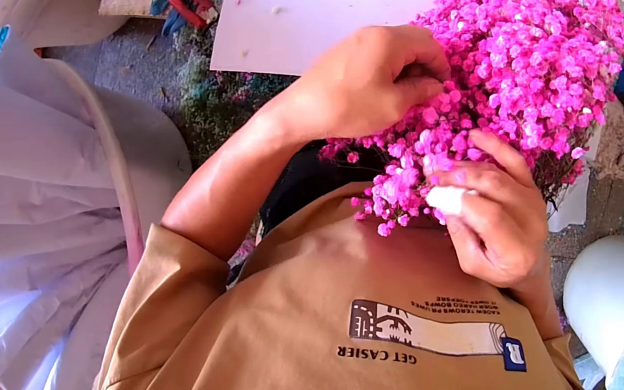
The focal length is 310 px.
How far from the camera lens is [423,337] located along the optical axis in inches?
7.01

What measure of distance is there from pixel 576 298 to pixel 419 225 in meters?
1.318

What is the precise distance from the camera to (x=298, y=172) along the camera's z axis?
382 millimetres

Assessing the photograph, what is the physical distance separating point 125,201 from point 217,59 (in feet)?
1.038

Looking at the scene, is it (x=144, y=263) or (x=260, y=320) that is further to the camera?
(x=144, y=263)

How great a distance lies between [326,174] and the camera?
0.384m

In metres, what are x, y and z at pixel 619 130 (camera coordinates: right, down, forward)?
(0.589, -0.136, 0.368)

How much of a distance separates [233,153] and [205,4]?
29.8 centimetres

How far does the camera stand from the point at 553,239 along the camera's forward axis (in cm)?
108.2

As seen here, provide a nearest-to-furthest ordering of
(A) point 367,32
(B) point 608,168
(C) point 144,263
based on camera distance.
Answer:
(A) point 367,32 → (C) point 144,263 → (B) point 608,168

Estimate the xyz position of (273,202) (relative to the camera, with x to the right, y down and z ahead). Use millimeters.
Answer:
(-52, 10, 409)

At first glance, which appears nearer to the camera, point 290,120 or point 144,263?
point 290,120

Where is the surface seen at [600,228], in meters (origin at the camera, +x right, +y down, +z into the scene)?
(1.475, 0.176, 1.073)

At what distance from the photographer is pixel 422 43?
0.191 m

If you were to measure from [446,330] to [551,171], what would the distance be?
27.3cm

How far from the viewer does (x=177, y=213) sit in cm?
27.5

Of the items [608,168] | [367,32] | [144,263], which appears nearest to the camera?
[367,32]

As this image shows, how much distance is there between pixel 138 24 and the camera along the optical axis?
99.1 cm

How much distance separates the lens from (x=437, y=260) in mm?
257

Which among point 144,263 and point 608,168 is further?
point 608,168

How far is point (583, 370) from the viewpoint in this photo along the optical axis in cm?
128.2

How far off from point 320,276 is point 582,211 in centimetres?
146.8

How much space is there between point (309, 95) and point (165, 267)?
0.599 feet
